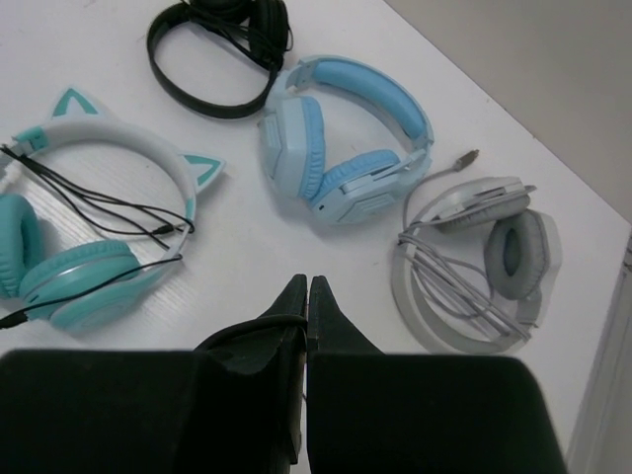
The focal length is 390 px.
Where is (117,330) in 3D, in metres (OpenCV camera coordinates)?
(-0.195, 0.090, 0.361)

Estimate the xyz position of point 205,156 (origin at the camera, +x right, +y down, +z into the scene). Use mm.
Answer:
(-124, -81, 404)

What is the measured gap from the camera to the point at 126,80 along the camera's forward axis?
0.422 meters

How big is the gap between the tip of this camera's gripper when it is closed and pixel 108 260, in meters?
0.234

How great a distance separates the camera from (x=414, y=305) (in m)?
0.426

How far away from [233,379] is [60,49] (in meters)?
0.500

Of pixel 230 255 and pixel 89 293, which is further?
pixel 230 255

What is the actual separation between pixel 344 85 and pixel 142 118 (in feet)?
0.794

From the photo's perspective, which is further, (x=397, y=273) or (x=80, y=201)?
(x=397, y=273)

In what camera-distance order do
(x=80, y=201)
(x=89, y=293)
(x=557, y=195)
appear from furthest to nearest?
(x=557, y=195) → (x=80, y=201) → (x=89, y=293)

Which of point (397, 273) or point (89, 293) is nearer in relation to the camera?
point (89, 293)

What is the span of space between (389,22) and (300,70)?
212 millimetres

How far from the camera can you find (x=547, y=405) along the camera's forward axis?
503mm

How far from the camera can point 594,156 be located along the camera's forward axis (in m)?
0.590

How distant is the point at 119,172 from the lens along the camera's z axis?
396mm

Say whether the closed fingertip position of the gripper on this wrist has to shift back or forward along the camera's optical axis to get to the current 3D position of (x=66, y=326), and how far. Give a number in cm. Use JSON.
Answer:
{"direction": "forward", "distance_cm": 15.3}

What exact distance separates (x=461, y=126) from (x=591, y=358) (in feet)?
1.254

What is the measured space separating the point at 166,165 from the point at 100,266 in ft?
0.450

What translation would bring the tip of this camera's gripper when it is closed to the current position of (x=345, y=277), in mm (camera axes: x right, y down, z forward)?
(30, 32, 302)

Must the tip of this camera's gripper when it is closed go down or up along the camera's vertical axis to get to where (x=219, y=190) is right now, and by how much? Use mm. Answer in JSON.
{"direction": "up", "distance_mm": 68}

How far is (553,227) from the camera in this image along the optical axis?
454mm

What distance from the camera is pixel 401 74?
55.8 centimetres

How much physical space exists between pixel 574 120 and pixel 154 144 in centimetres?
57.3

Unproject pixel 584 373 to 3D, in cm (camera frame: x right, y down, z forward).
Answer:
(36.4, 19.6, 53.7)

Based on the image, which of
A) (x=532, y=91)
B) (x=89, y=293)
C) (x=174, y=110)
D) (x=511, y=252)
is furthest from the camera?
(x=532, y=91)

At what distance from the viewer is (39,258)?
0.333m

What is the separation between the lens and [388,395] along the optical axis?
31mm
